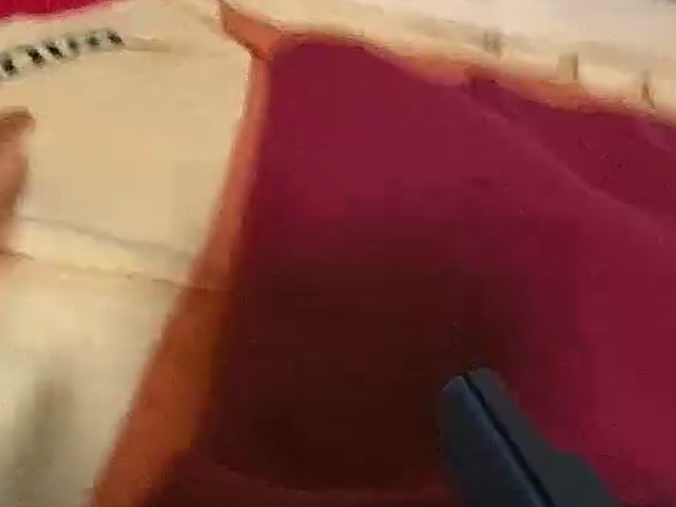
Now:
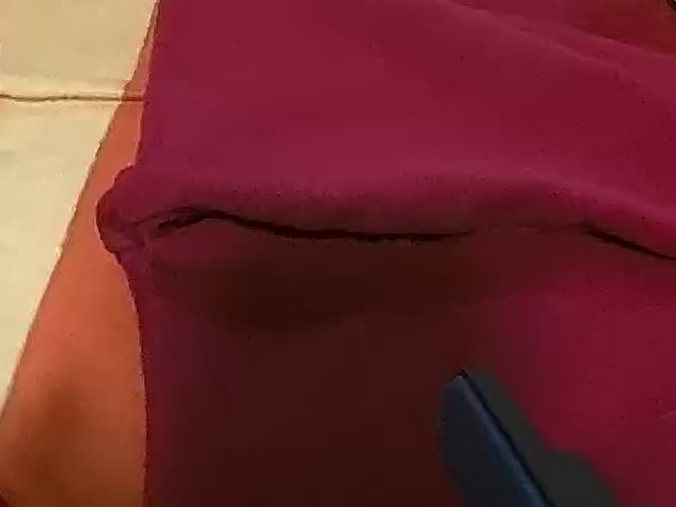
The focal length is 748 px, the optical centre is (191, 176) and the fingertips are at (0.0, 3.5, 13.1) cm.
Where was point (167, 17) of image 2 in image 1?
[254, 153]
